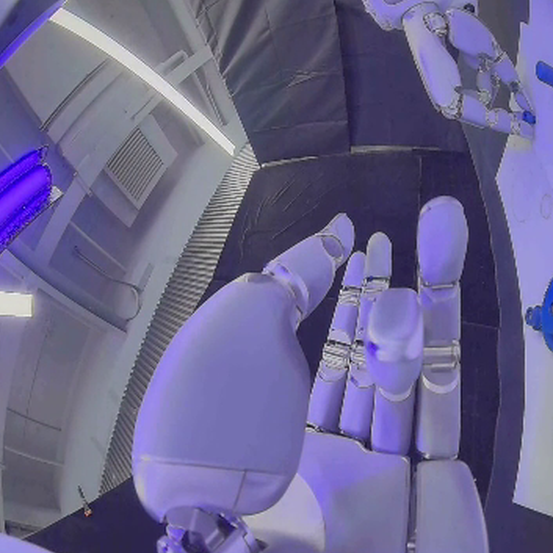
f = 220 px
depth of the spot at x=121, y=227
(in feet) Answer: Around 5.5 feet.
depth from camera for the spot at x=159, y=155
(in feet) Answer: Around 5.8 feet.
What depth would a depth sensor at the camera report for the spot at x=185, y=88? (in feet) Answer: Around 7.0 feet.
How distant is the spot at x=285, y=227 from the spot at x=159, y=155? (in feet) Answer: Around 5.0 feet.
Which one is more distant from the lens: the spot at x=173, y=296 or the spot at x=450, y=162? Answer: The spot at x=173, y=296.
